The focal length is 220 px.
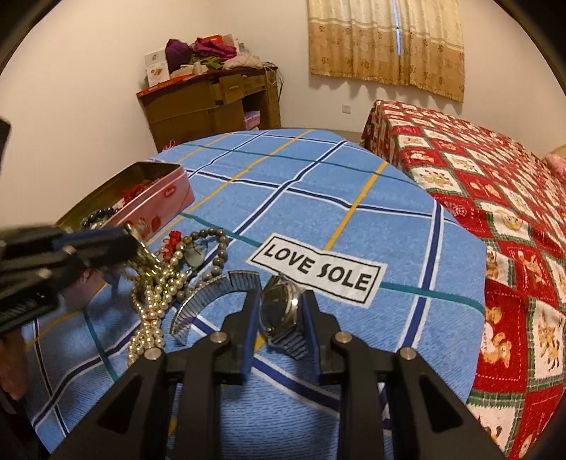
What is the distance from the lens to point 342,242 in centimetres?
16.1

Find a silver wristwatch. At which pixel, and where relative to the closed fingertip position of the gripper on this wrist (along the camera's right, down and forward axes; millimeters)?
(281,310), offset (2, 0, -18)

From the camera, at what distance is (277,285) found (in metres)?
0.12

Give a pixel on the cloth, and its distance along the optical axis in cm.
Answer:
(112, 321), 13.0 cm

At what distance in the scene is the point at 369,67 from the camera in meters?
1.29

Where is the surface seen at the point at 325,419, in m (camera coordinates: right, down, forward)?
(0.023, 0.083, 0.074)

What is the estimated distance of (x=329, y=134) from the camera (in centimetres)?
34.7

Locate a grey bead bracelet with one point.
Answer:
[212,251]

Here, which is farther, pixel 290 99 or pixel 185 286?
pixel 290 99

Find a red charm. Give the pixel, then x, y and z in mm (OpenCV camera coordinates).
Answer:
(173,239), at (-88, -2, 172)

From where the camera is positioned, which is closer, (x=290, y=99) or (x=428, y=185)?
(x=428, y=185)

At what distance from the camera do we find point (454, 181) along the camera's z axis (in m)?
0.24

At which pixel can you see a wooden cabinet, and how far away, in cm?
[209,103], 96.4 cm

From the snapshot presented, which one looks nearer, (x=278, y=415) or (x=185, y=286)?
(x=278, y=415)

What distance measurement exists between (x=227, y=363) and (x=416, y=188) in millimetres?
238

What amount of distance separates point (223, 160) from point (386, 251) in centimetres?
27.1

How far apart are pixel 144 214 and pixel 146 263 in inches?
3.01

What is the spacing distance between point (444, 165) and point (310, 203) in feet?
0.96

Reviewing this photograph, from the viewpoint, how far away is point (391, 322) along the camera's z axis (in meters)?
0.10

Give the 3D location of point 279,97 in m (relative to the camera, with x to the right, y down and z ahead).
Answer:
(0.031, -1.414, 1.801)

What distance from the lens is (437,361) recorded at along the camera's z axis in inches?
3.01

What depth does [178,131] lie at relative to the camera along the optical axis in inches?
44.45

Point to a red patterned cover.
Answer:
(478, 184)
